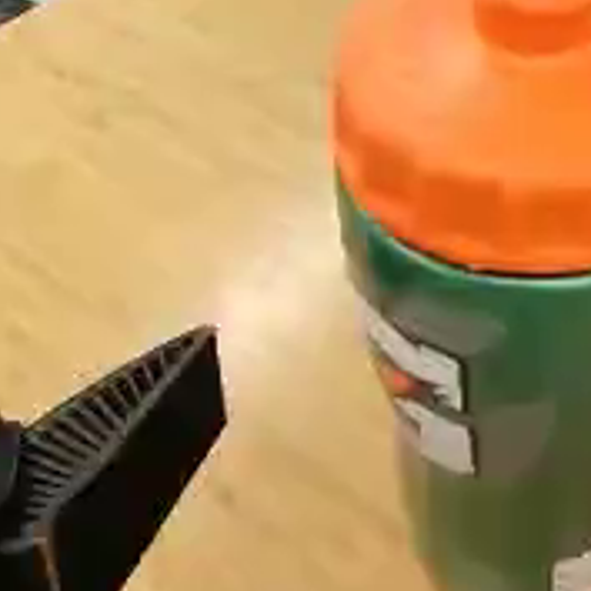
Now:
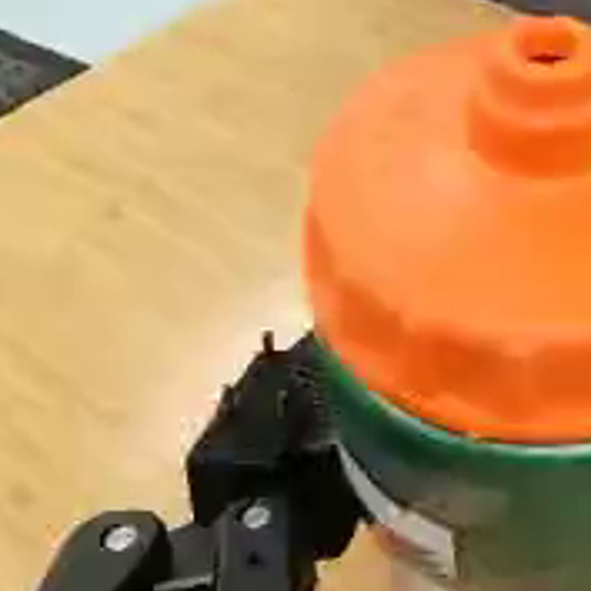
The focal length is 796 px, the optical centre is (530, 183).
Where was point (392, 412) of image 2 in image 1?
moved
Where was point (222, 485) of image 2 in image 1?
moved
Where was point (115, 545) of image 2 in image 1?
moved
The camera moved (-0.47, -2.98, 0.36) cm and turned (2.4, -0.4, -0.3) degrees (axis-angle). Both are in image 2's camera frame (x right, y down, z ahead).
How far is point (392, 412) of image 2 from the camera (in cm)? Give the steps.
In image 1: it moved, so can't triangulate
Depth ≈ 9.9 cm
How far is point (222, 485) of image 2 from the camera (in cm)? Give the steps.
In image 1: it moved, so can't triangulate
Depth ≈ 12.7 cm
